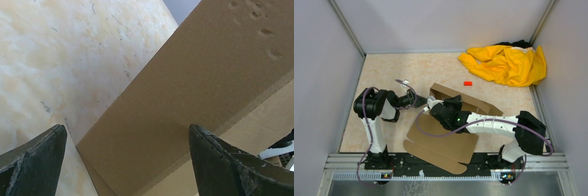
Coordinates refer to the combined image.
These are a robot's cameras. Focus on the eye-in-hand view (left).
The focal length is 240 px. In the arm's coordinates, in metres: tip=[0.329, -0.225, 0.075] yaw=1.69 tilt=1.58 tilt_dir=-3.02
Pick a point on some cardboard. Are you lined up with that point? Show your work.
Cardboard: at (220, 65)
Going straight down, the gripper lands at: (63, 162)
Error right in the picture ≈ 0.012 m
Error up in the picture ≈ 0.021 m
Picture right, in the arm's axes = (cos(yaw), sin(yaw)) = (cos(1.69), sin(1.69)) = (-0.119, 0.993)
Picture up, in the arm's axes = (-sin(yaw), cos(yaw)) = (-0.993, -0.119)
Move = error right × picture right + error up × picture up = 0.012 × (-0.119, 0.993) + 0.021 × (-0.993, -0.119) = (-0.022, 0.009) m
Goal = tip + move = (0.329, -0.225) + (-0.022, 0.009) = (0.307, -0.216) m
Distance to move = √((-0.022)² + 0.009²) = 0.024 m
Lined up (within 0.02 m)? 0.024 ≥ 0.02, so no
